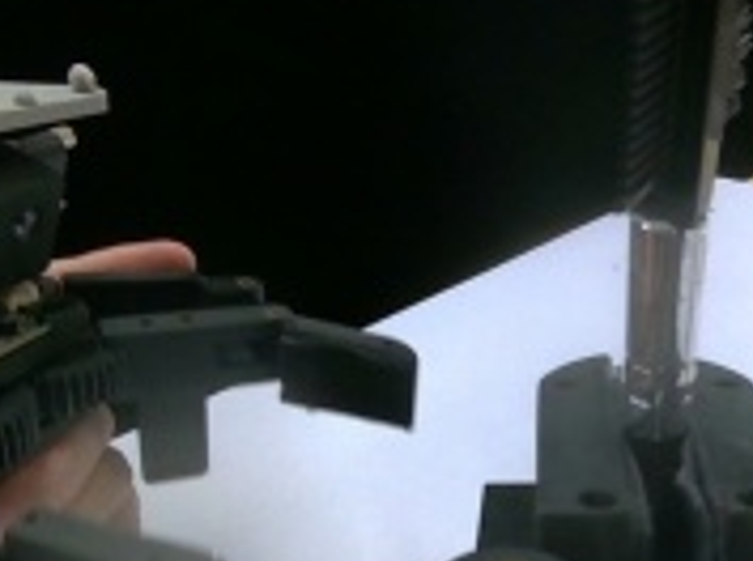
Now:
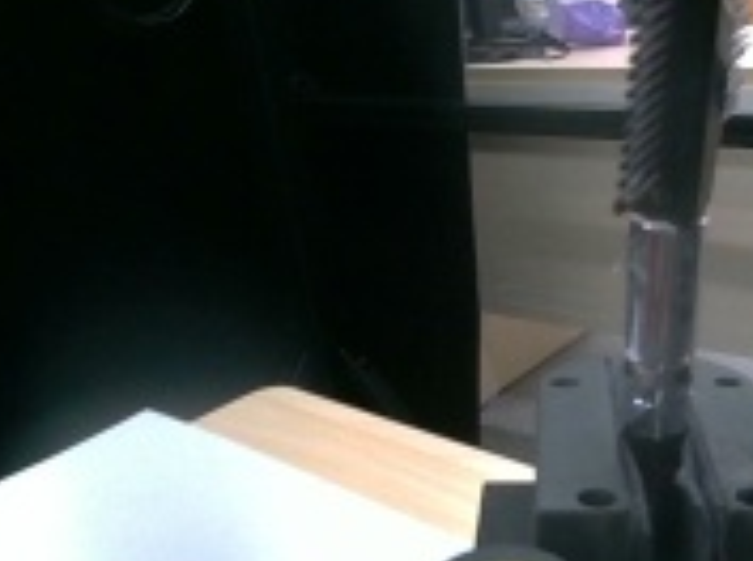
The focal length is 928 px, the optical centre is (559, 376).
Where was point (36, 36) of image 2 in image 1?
out of view
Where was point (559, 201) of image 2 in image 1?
out of view
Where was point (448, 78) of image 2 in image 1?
out of view
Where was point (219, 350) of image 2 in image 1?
hidden
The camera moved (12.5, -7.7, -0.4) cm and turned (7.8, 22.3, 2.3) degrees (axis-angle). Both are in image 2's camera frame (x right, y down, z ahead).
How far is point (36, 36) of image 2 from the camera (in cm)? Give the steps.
In image 1: out of view, so can't triangulate
Depth ≈ 128.5 cm
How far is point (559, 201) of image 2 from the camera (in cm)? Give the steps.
In image 1: out of view, so can't triangulate
Depth ≈ 172.8 cm
